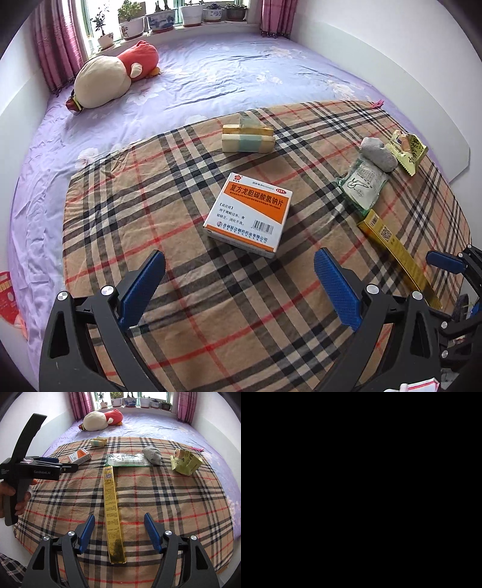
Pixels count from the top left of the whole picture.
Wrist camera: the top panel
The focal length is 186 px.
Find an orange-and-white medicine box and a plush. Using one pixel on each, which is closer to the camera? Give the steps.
Orange-and-white medicine box: pixel (248, 212), depth ≈ 12.3 cm
Plush: pixel (114, 78), depth ≈ 55.8 cm
Compare the depths: 12.3 < 55.8
Closer: orange-and-white medicine box
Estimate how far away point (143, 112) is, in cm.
58.4
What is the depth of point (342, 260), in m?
0.123
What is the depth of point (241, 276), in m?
0.117
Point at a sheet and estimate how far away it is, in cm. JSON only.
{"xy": [226, 75], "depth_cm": 75.8}
